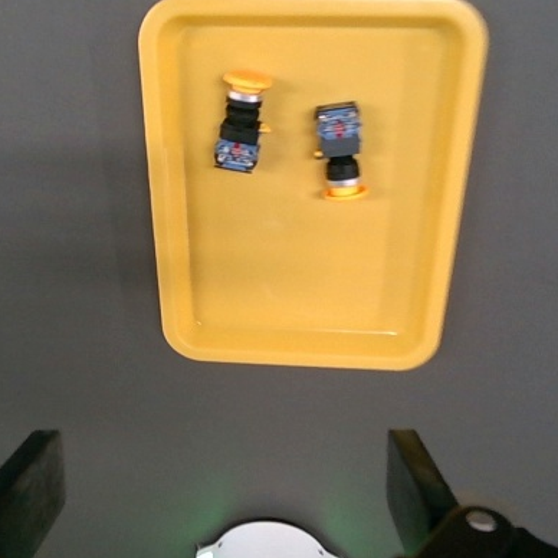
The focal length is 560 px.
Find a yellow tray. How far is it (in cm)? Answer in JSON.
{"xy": [278, 273], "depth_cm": 54.4}
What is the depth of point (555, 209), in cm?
49.3
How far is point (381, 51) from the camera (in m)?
0.450
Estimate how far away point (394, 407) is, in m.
0.599
